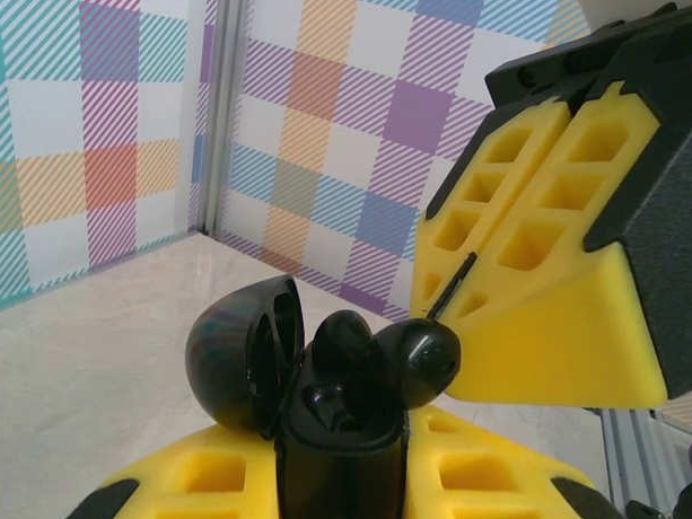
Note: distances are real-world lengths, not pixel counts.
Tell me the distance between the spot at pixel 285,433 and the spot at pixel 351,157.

69.0 cm

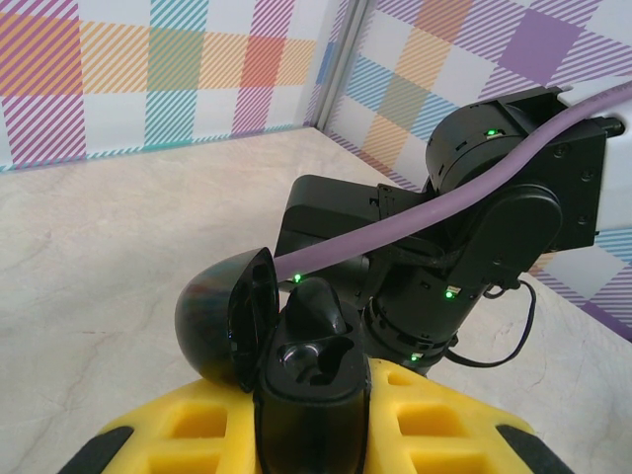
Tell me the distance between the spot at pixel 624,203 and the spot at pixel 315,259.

14.2 cm

